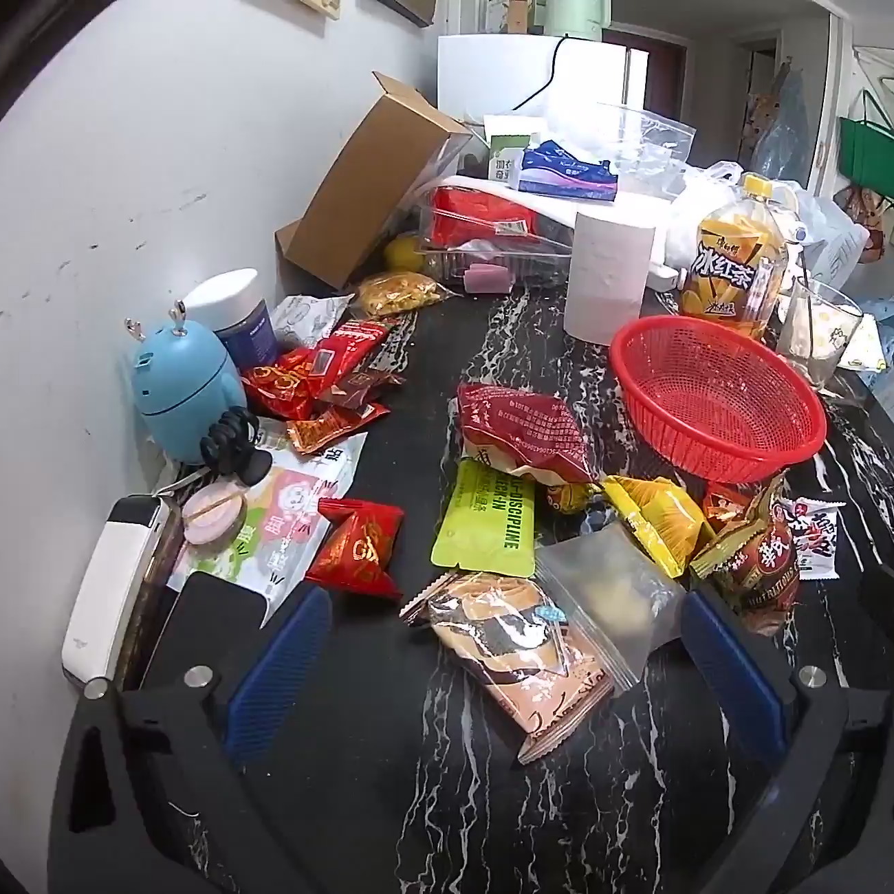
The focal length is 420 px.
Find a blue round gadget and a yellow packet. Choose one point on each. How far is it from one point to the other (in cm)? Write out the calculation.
Blue round gadget: pixel (184, 377), depth ≈ 21.8 cm
Yellow packet: pixel (486, 532), depth ≈ 22.3 cm
Difference in the image plane ≈ 22.3 cm
Depth difference = 22.3 − 21.8 = 0.5 cm
Total distance = √(difference in the image plane² + depth difference²) = √(22.3² + 0.5²) = 22.3 cm
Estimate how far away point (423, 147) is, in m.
0.339
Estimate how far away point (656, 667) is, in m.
0.195
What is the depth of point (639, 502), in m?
0.227
